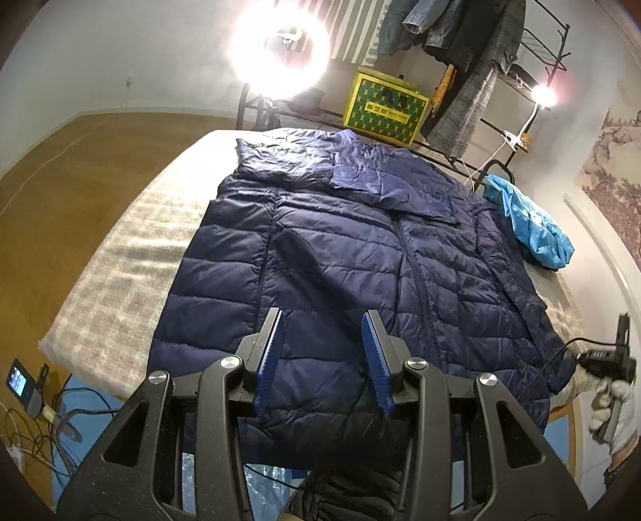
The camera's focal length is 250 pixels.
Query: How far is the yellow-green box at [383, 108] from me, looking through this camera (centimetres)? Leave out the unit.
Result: 90.3
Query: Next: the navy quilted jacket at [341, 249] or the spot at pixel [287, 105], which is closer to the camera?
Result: navy quilted jacket at [341, 249]
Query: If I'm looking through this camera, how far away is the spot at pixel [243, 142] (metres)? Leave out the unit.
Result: 0.470
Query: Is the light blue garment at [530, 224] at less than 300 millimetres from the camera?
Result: no
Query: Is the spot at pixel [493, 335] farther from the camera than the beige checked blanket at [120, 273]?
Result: yes
